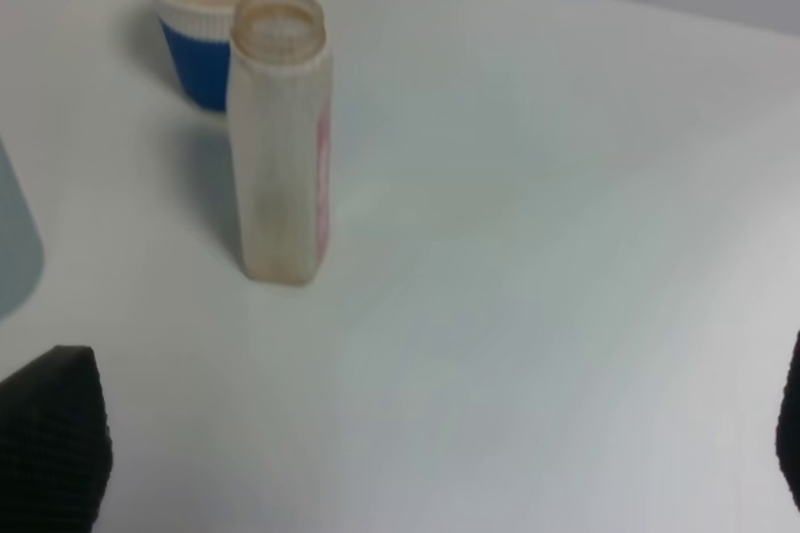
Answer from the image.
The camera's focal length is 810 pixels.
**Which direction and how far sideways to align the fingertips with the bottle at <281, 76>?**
6.1 centimeters to the left

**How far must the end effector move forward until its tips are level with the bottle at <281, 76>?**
22.6 centimeters

